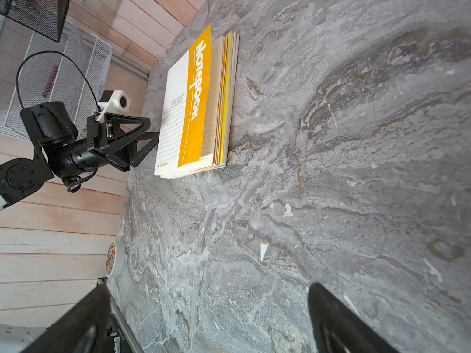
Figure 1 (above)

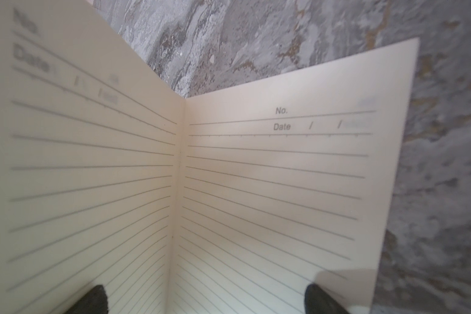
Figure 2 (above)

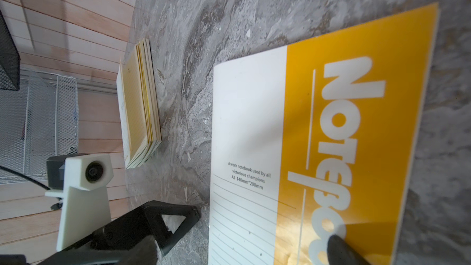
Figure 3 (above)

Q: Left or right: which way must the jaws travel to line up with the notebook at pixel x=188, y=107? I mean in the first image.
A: left
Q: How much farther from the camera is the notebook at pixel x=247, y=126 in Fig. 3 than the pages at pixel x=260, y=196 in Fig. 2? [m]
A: 0.035
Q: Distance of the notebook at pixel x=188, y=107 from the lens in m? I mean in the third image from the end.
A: 0.353
